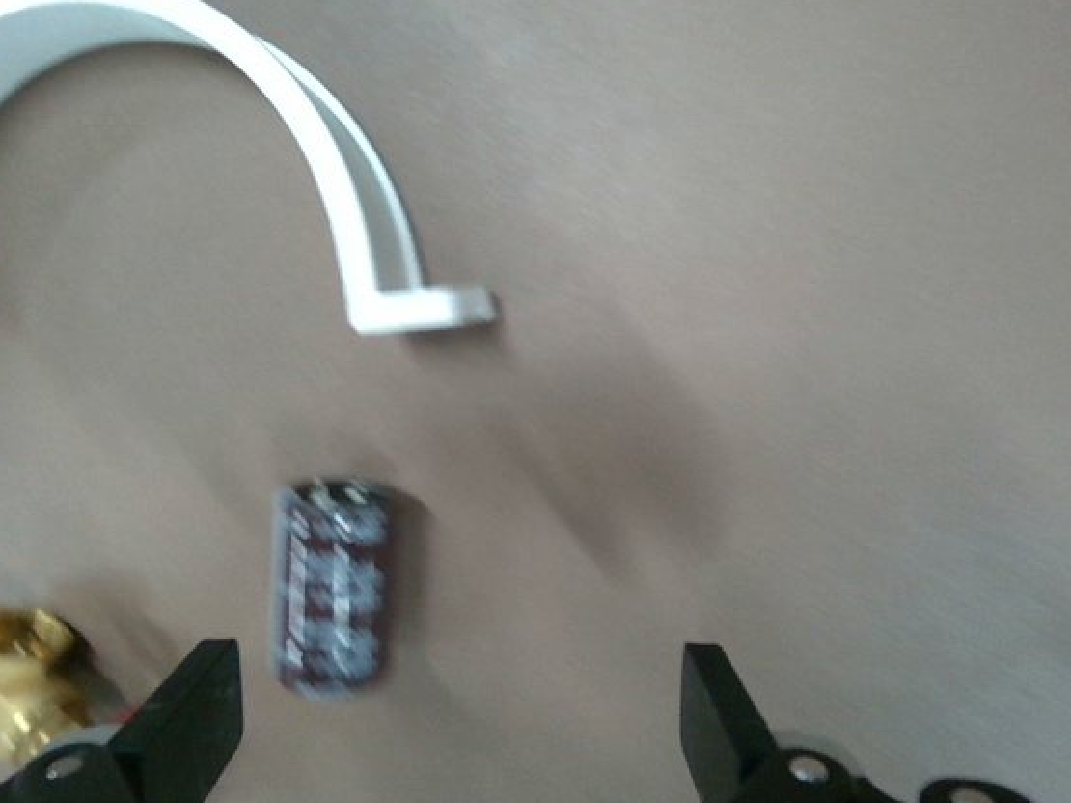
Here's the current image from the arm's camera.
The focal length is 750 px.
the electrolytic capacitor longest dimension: 5.2 cm
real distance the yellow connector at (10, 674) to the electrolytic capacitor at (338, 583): 10.9 cm
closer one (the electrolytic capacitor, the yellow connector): the electrolytic capacitor
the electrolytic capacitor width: 2.6 cm
